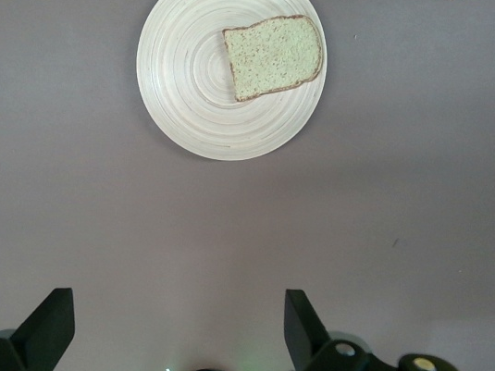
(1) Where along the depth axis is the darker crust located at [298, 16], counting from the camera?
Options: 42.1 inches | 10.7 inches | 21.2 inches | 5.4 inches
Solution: 21.2 inches
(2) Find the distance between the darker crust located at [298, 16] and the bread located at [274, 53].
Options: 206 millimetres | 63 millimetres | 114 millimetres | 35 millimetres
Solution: 63 millimetres
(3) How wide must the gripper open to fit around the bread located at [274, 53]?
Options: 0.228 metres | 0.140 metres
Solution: 0.140 metres
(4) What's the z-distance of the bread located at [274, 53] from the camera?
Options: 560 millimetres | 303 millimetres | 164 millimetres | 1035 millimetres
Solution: 560 millimetres
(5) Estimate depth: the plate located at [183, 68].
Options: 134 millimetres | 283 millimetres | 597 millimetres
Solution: 597 millimetres
